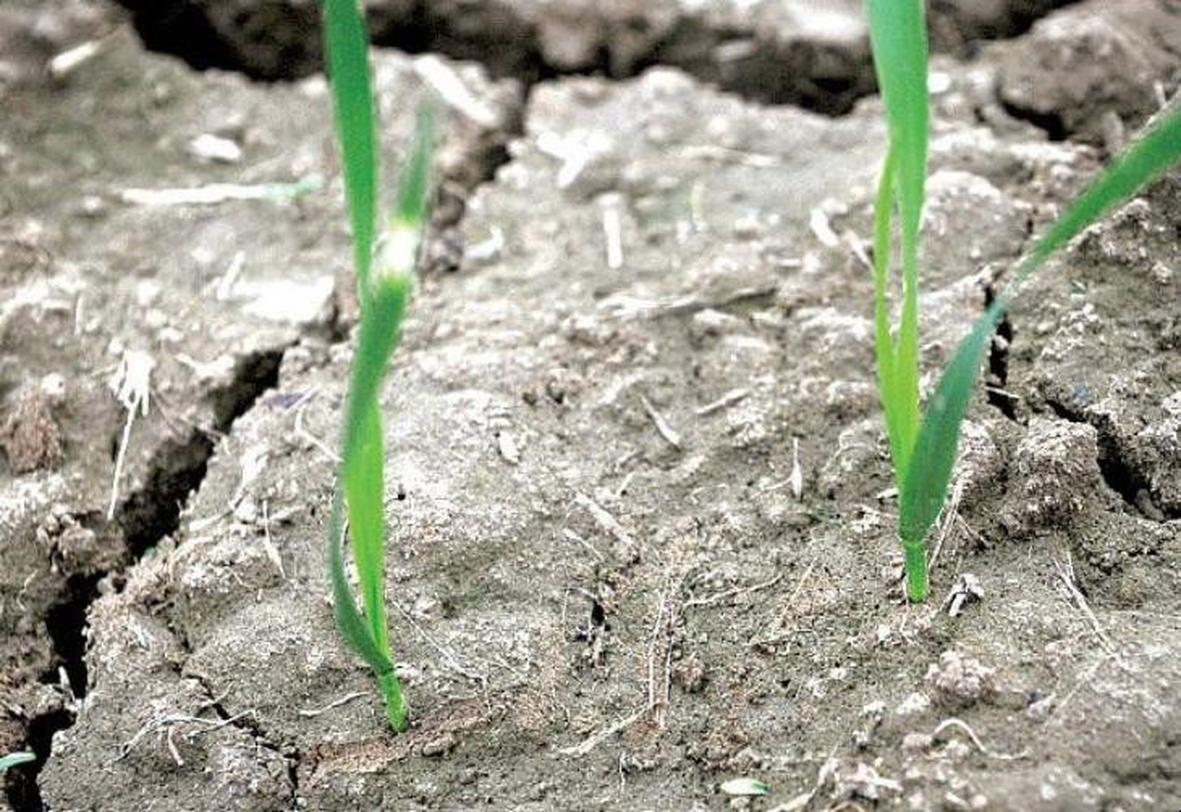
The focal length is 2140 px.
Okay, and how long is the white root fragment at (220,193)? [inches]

Measured end to end, the white root fragment at (220,193) is approximately 1.6 inches.

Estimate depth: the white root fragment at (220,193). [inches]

The white root fragment at (220,193) is at a depth of 17.1 inches.

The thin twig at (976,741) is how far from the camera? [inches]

The depth at the thin twig at (976,741) is 11.9 inches.

